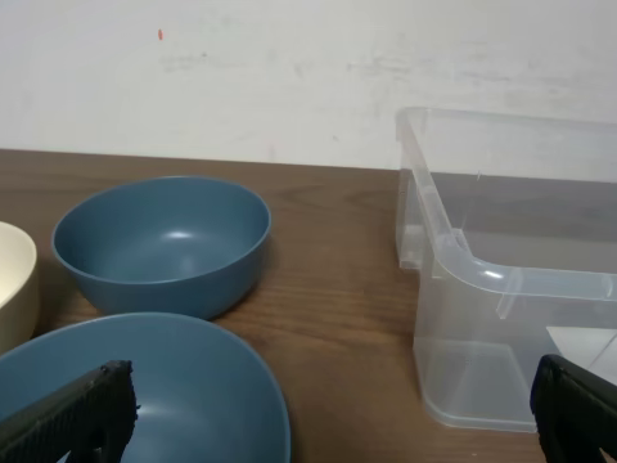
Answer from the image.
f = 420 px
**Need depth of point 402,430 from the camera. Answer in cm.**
about 25.9cm

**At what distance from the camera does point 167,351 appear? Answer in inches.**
about 10.4in

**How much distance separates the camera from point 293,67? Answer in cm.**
about 53.6cm

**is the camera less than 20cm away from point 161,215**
nope

